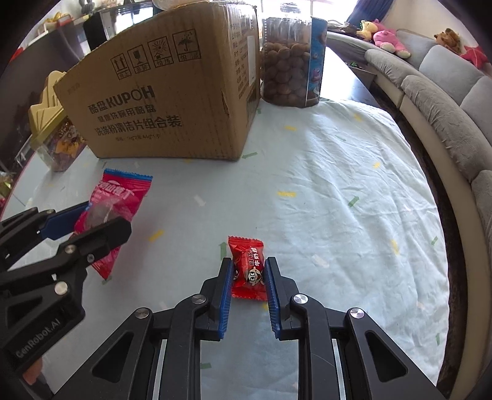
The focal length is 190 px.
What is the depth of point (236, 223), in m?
0.150
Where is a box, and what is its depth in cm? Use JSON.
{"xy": [172, 102], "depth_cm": 12.6}
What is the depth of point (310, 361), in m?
0.044
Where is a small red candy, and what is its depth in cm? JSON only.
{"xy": [248, 268], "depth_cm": 11.5}
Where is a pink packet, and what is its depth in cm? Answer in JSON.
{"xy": [117, 209], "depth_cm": 10.5}
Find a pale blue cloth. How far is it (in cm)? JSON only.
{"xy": [338, 185], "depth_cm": 16.2}
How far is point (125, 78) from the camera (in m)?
0.102
